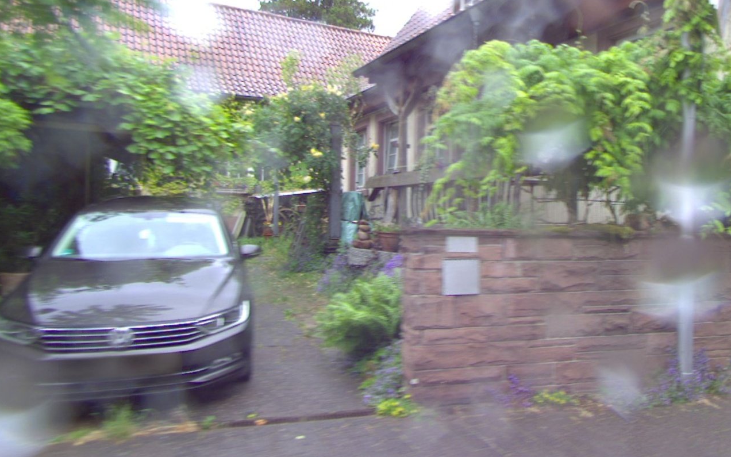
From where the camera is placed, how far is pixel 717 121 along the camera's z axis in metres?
4.44

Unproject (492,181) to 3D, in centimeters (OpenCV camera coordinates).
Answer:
(149, -53, 650)

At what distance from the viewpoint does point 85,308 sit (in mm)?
4072

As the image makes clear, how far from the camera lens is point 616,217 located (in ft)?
22.0

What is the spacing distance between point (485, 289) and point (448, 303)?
306 millimetres

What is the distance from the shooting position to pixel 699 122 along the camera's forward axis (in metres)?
4.48

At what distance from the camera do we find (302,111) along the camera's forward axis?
11.2m

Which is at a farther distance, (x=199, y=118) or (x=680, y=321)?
(x=199, y=118)

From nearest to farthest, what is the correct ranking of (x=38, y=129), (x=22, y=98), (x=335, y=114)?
(x=22, y=98) < (x=38, y=129) < (x=335, y=114)

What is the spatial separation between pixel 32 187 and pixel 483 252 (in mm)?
6936

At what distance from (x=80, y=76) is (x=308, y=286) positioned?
4161 millimetres

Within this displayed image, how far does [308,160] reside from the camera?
10911mm

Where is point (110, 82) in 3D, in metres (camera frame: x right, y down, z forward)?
(-2.92, -1.63, 6.95)

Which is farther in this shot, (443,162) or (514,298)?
(443,162)

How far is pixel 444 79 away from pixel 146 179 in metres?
14.2

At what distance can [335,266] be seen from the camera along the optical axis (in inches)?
361

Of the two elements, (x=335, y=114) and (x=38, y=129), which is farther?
(x=335, y=114)

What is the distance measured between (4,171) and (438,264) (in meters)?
6.66

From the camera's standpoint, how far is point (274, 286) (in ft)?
30.6

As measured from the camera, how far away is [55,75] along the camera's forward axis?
706 cm

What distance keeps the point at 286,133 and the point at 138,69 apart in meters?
3.88

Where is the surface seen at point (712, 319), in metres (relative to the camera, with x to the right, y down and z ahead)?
(3.09, 0.78, 4.72)

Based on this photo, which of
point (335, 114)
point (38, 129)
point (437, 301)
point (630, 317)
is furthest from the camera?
point (335, 114)
